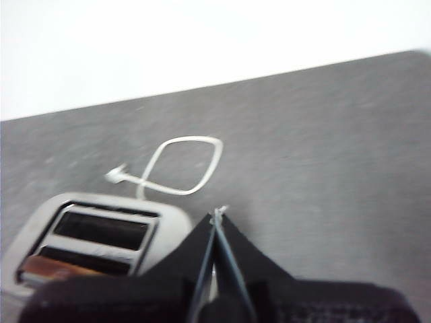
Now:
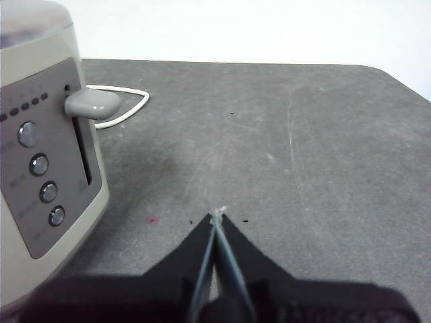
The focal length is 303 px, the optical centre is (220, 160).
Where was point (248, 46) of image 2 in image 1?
[297, 56]
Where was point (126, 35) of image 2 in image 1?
[189, 69]
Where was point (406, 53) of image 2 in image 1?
out of view
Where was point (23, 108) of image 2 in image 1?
hidden
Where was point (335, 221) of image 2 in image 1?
[363, 271]
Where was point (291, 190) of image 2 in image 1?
[335, 243]
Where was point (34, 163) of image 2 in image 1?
hidden
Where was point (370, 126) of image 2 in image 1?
[406, 159]
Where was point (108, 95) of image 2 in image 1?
hidden
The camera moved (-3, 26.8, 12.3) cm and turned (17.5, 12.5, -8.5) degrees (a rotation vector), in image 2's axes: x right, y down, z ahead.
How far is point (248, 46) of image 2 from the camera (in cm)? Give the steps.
In image 1: (297, 56)
Lens distortion: small
Without the rotation = (297, 56) rotated by (-17.5, -12.5, 8.5) degrees = (234, 161)
Disparity in y = 161 - 46 = 115 px
Pixels from centre = 161 - 160 = 1 px
Depth = (focal length * move down - pixels from centre * move ahead) / disparity = (303 * 26.8 - 1 * 12.3) / 115 = (8120.4 - 12.3) / 115 = 8108.1 / 115 = 70.5 cm
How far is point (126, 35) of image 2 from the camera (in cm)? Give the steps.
In image 1: (189, 69)
Lens distortion: small
Without the rotation = (189, 69) rotated by (-17.5, -12.5, 8.5) degrees = (130, 154)
Disparity in y = 154 - 35 = 119 px
Pixels from centre = 154 - 160 = -6 px
Depth = (focal length * move down - pixels from centre * move ahead) / disparity = (303 * 26.8 - (-6) * 12.3) / 119 = (8120.4 - (-73.8)) / 119 = 8194.2 / 119 = 68.9 cm
